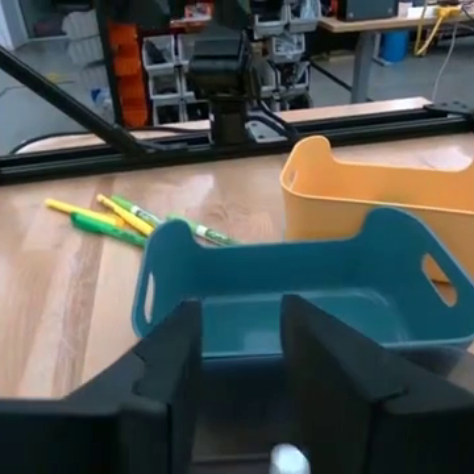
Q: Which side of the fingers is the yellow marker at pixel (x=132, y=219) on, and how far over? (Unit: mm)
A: 85 millimeters left
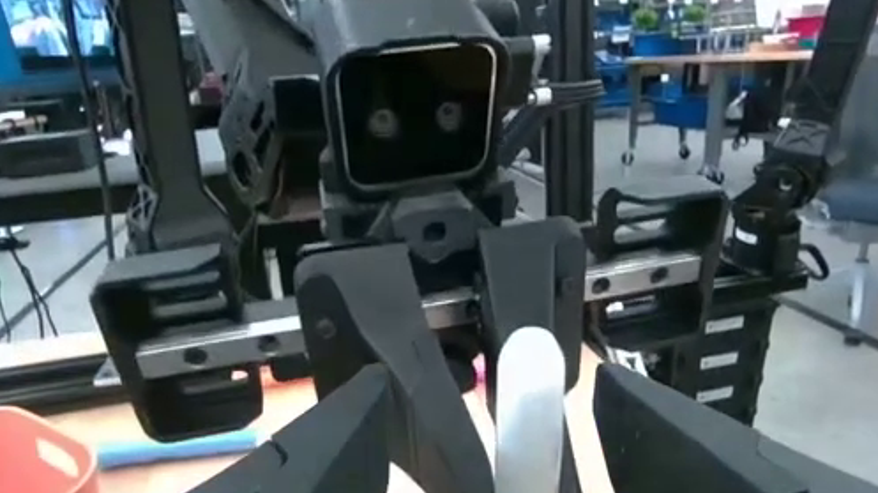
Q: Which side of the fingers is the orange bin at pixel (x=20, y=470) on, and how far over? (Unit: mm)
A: 263 millimeters left
